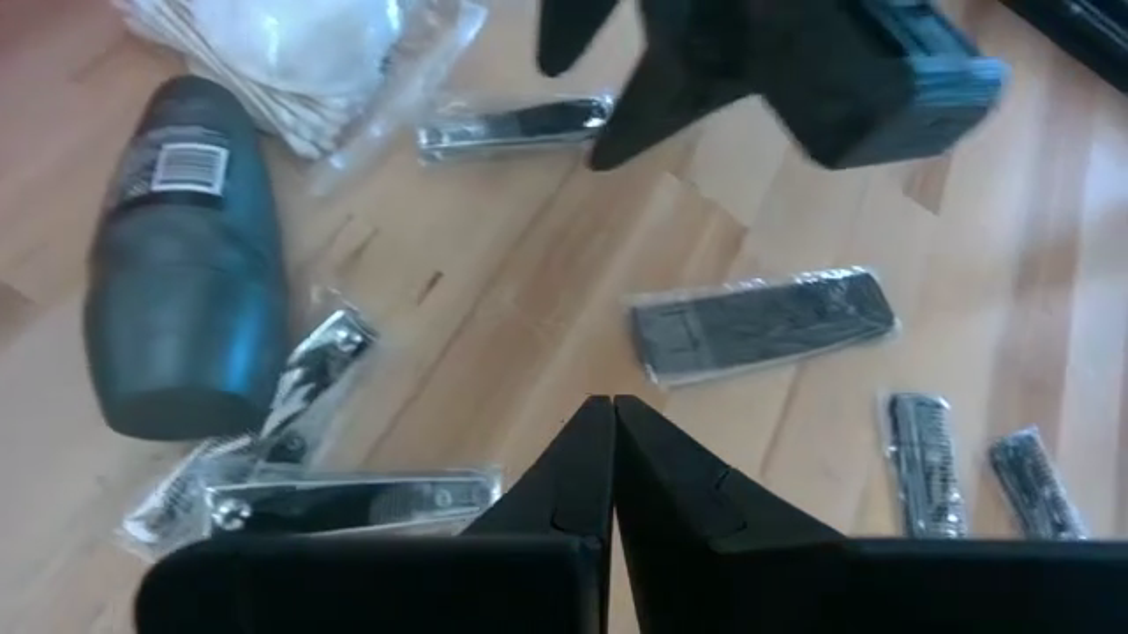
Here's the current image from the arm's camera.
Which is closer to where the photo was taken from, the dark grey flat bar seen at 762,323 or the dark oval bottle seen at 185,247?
The dark oval bottle is closer to the camera.
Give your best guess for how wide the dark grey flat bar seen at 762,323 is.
Probably around 3.7 cm.
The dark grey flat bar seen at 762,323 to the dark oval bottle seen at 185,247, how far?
About 20.0 cm.
